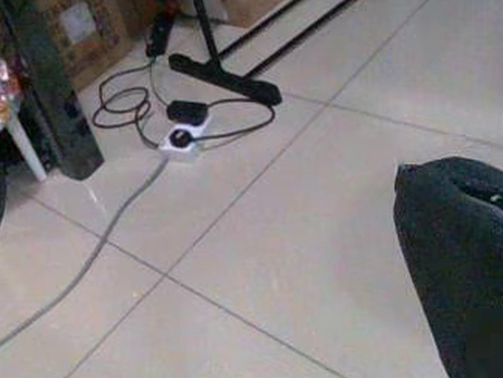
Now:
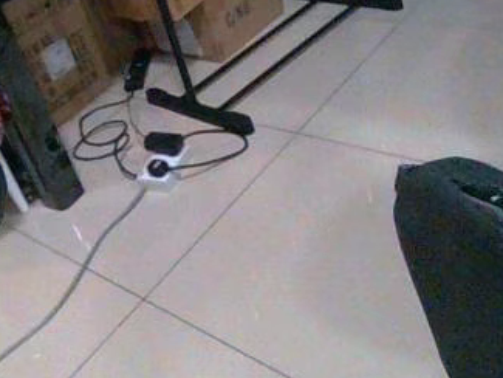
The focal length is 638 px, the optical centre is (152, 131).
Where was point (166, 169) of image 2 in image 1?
[189, 140]
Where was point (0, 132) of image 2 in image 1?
[18, 99]
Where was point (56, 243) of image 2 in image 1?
[75, 214]
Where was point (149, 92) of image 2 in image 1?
[171, 58]
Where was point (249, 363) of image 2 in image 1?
[274, 344]
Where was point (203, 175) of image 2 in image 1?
[227, 147]
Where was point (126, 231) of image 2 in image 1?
[146, 203]
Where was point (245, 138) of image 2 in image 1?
[272, 108]
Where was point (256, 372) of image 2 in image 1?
[281, 354]
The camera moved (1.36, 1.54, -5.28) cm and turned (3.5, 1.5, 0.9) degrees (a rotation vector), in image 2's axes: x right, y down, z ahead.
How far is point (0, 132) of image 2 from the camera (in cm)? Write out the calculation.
Match in image 1: (18, 99)
Lens distortion: small
Without the rotation = (18, 99) rotated by (-3.5, -1.5, -0.9) degrees = (0, 140)
Disparity in y = 140 - 132 = 8 px, too small to triangulate
Depth by eye ≈ 134.3 cm
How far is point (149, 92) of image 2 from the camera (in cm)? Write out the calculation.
Match in image 1: (171, 58)
Lens distortion: small
Without the rotation = (171, 58) rotated by (-3.5, -1.5, -0.9) degrees = (153, 97)
Disparity in y = 97 - 92 = 5 px, too small to triangulate
Depth by eye ≈ 173.3 cm
